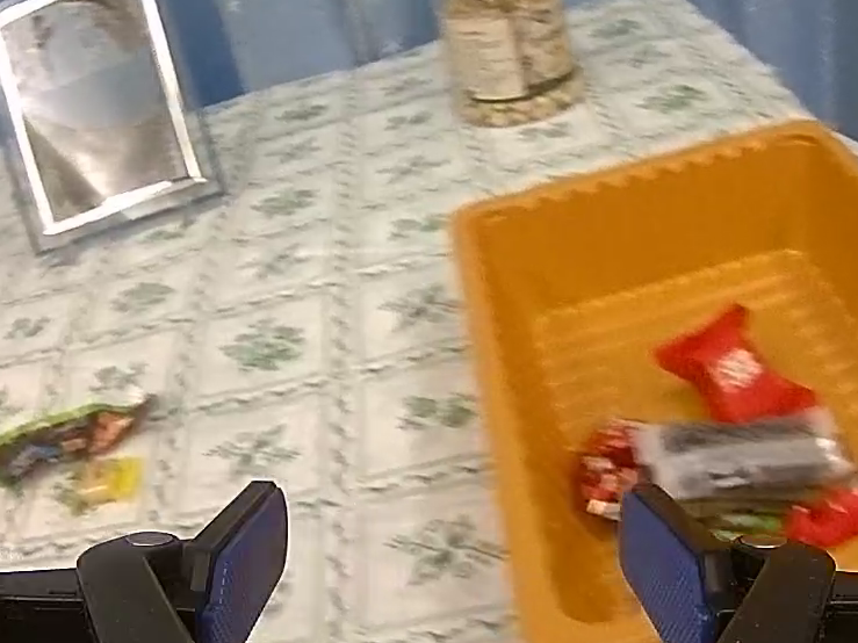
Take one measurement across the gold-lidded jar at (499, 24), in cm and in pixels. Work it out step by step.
Actual size ≈ 9.6 cm
Endpoints: (441, 38), (564, 9)
Apparent size = √((564 − 441)² + (38 − 9)²) = 126 px
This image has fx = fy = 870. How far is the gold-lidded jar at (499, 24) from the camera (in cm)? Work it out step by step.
Depth = focal length × actual size ÷ apparent size = 870 × 9.6 ÷ 126 = 66.3 cm
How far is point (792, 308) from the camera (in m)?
0.43
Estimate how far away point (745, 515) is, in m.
0.32
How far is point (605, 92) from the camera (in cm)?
67.1
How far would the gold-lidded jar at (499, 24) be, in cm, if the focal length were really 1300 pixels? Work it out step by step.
Depth = focal length × actual size ÷ apparent size = 1300 × 9.6 ÷ 126 = 99.0 cm
